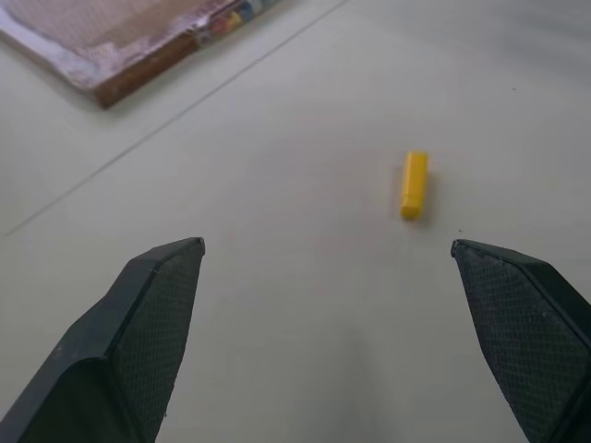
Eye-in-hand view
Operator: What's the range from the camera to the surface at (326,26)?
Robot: Around 26.0 cm.
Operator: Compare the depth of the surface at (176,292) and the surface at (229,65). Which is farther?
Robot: The surface at (229,65).
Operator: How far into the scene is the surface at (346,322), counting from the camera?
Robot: Around 13.7 cm.
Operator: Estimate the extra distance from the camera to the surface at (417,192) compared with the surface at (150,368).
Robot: Around 10.0 cm.
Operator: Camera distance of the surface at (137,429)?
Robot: Around 6.2 cm.
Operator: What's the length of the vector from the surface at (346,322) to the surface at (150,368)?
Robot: Around 8.5 cm.
